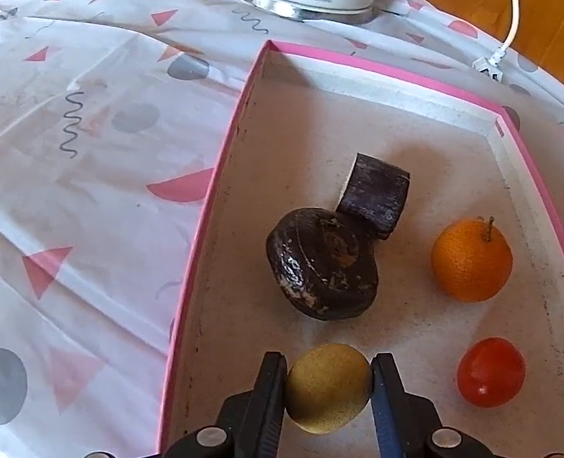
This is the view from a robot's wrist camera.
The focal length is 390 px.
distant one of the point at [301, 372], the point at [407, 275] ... The point at [407, 275].
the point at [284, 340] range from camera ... 14.2cm.
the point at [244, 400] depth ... 9.0cm.
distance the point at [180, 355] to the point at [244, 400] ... 3.1cm.
